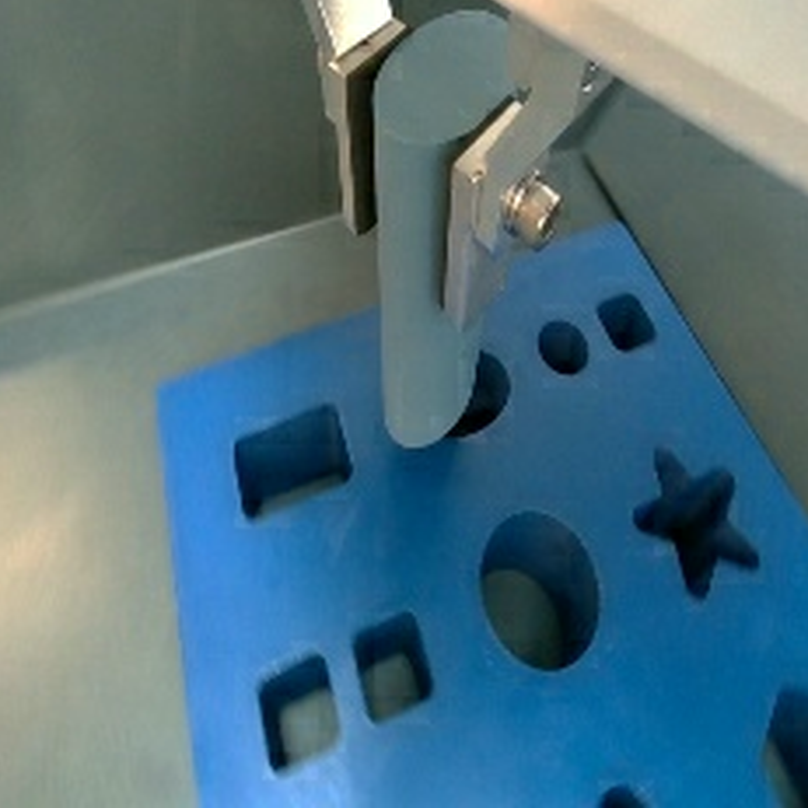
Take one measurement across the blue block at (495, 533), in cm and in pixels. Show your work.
True span ≈ 23.4 cm
Opposite edges: (177, 563), (797, 505)
Span in pixels = √((797 - 177)² + (563 - 505)²) = 623 px
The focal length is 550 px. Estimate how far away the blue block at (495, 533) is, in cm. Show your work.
Distance from the camera = focal length · true span / span in pixels = 550 · 23.4 / 623 = 20.7 cm
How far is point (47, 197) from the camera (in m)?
0.28
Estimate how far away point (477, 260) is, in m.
0.12
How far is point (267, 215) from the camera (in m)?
0.32
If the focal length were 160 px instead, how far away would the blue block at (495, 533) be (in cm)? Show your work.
Distance from the camera = focal length · true span / span in pixels = 160 · 23.4 / 623 = 6.0 cm
